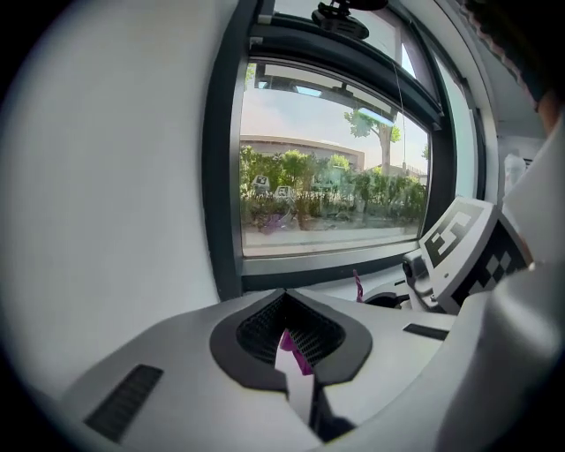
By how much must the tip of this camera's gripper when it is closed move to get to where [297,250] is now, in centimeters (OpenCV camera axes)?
(3.4, 2.4, 30.4)

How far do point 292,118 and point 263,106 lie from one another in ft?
0.28

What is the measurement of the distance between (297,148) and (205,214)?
0.29 meters

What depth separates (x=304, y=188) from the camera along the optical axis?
0.37 metres

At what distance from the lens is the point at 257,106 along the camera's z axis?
0.28 meters

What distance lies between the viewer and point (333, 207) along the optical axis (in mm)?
400

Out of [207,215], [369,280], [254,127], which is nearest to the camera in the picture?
[207,215]

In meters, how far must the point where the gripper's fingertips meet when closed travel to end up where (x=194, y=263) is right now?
0.13

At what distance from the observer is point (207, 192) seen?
18.5 cm

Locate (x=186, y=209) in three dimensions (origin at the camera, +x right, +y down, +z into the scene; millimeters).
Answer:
(-117, -20, 140)

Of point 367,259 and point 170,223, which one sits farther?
point 367,259

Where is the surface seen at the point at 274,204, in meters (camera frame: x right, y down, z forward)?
(-0.024, -0.060, 0.369)

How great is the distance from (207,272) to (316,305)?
7.51 inches

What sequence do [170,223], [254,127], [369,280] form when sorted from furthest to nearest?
[369,280] > [254,127] > [170,223]

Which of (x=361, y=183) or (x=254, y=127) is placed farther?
(x=361, y=183)

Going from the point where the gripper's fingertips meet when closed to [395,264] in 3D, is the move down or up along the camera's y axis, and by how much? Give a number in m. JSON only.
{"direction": "down", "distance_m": 0.092}

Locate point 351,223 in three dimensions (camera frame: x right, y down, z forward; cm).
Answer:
(23.3, -0.7, 42.7)

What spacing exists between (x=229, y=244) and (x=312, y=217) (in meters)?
0.26

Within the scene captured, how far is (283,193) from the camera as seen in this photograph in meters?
0.36

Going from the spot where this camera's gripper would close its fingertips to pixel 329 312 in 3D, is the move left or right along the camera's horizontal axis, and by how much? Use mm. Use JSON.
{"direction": "right", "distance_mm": 19}

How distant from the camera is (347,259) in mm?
370

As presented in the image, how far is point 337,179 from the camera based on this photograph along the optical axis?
377 millimetres

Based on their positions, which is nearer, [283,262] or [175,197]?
[175,197]

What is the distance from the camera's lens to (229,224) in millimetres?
205

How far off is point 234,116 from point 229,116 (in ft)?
0.08

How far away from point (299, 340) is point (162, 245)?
13.9 cm

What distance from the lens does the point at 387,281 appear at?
1.109ft
